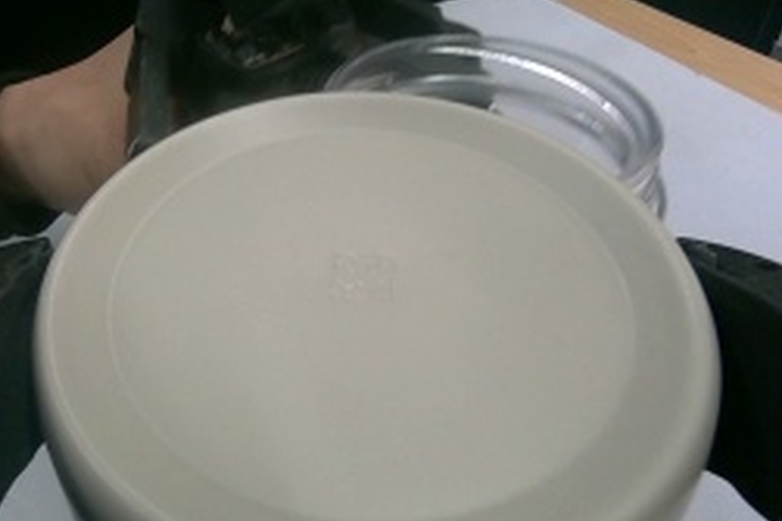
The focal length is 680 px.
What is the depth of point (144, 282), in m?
0.08
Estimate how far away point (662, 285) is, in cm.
7.8
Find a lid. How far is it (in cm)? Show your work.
Location: (369, 357)
Edge pixels: (35, 349), (718, 349)
Apparent span = 718 - 35 = 683 px
Physical span ≈ 7.3 cm
Depth = focal length * physical span / apparent span = 680 * 7.3 / 683 = 7.3 cm
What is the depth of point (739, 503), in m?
0.24
